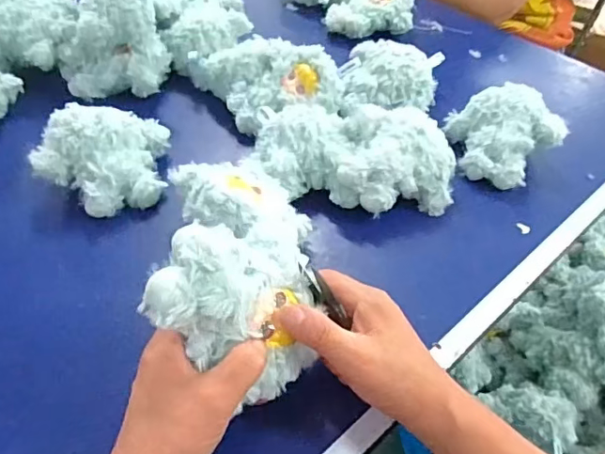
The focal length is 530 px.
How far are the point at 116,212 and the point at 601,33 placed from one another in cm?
135.9

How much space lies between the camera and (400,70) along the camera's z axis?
631 mm

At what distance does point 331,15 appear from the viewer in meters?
0.781

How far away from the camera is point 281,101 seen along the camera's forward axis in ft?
1.973

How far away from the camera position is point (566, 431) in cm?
78.9

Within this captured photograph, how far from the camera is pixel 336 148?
53.8cm

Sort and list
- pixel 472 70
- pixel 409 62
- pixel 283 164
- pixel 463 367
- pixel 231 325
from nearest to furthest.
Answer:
pixel 231 325, pixel 283 164, pixel 409 62, pixel 472 70, pixel 463 367

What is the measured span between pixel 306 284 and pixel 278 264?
0.026m

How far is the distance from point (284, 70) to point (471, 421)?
430mm

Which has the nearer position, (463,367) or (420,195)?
(420,195)

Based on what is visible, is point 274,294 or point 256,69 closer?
point 274,294

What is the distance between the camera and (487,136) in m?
0.574

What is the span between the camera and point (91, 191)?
1.672 feet

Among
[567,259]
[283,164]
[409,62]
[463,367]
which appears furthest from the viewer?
[567,259]

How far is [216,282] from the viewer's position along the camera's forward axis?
327 millimetres

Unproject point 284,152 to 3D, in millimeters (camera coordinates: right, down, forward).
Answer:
(-18, -72, 517)

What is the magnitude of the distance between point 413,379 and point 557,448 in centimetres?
56.9

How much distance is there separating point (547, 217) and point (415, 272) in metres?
0.152

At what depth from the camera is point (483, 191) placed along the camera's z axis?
570mm

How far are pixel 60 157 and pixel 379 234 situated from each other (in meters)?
0.318

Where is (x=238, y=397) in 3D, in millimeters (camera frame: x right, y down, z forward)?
(-38, 100, 317)

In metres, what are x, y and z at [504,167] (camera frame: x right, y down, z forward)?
(0.213, -0.063, 0.557)

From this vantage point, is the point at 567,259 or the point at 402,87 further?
the point at 567,259
